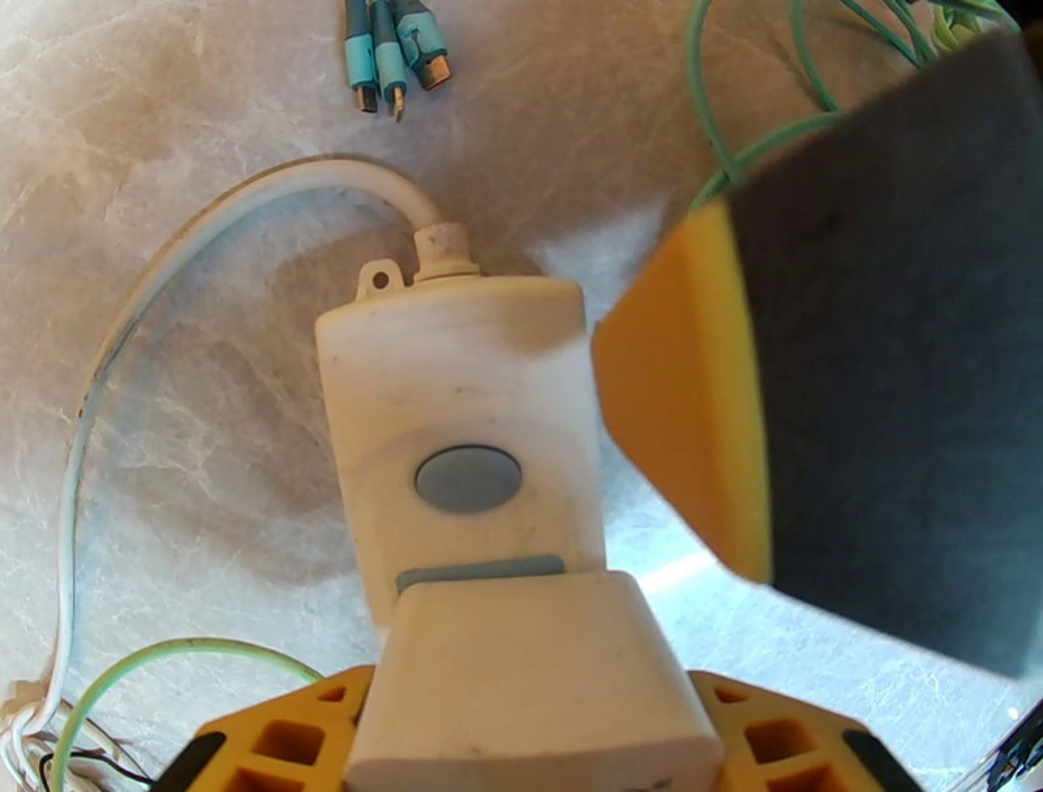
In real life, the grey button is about 0.8 in long.
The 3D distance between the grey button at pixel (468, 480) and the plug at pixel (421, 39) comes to 4.0 in.
